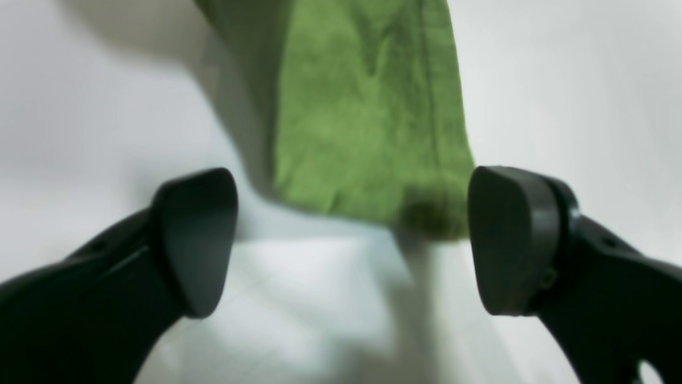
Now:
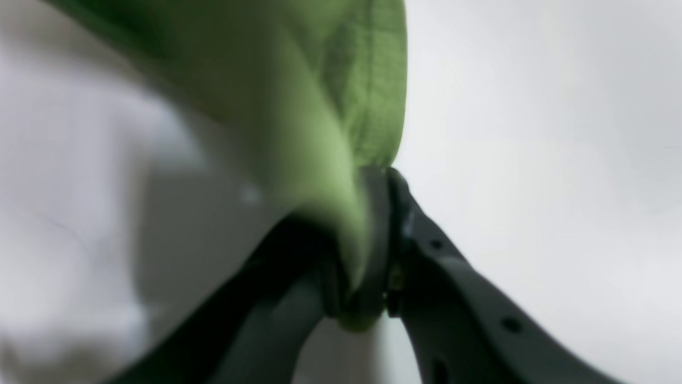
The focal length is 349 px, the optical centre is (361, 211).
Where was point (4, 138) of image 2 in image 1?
[138, 136]
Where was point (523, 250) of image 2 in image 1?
hidden
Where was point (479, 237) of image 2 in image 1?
hidden
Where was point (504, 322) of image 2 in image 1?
on the gripper
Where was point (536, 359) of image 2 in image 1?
on the gripper
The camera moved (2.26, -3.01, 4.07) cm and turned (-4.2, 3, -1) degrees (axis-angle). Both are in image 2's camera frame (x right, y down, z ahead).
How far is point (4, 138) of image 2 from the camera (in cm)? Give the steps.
In image 1: (138, 136)
Lens distortion: too large to triangulate
Depth ≈ 16.7 cm
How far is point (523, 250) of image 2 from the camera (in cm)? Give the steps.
In image 1: hidden, so can't triangulate
Depth ≈ 12.8 cm
